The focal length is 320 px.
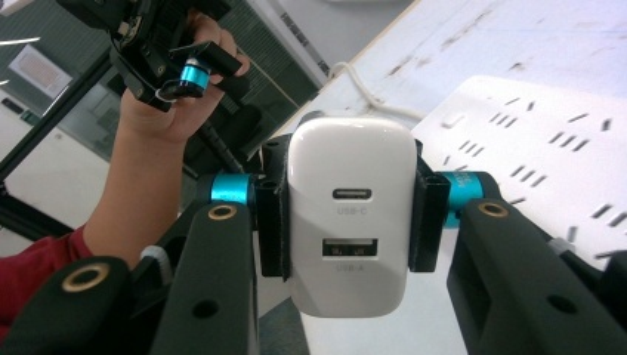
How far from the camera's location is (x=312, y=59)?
206.6 centimetres

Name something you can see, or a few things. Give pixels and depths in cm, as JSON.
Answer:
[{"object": "white USB charger", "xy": [352, 244], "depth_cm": 8.9}]

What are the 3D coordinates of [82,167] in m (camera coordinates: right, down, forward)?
(-1.579, -0.063, 2.182)

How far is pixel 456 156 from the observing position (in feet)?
0.662

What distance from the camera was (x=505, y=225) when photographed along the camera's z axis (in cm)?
6.9

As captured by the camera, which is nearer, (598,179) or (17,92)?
(598,179)

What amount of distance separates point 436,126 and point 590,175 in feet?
0.345

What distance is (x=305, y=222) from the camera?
8.8 cm

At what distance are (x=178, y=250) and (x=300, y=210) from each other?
32mm

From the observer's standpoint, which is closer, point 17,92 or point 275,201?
point 275,201

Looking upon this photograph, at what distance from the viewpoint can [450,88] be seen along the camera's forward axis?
0.307 meters

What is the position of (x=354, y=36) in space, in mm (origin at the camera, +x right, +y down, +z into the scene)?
(259, -888, 2022)

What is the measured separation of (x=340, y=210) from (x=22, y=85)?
2.625 meters

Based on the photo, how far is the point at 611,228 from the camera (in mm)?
122

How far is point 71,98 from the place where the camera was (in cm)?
119.0

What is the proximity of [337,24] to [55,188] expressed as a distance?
7.062ft

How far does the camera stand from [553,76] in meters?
0.231
